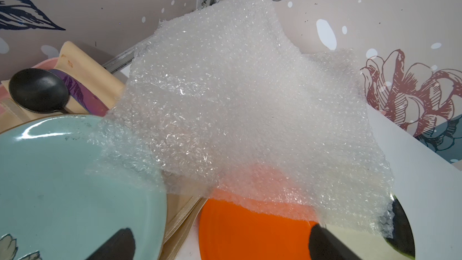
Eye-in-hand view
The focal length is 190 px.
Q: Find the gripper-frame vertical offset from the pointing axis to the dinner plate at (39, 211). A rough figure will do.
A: Down 6 centimetres
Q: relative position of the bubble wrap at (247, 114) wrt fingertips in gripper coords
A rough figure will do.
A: Right 3 centimetres, up 0 centimetres, forward 15 centimetres
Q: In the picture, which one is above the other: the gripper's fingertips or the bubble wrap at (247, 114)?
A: The bubble wrap at (247, 114)
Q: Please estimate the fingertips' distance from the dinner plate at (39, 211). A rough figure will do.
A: 19 centimetres
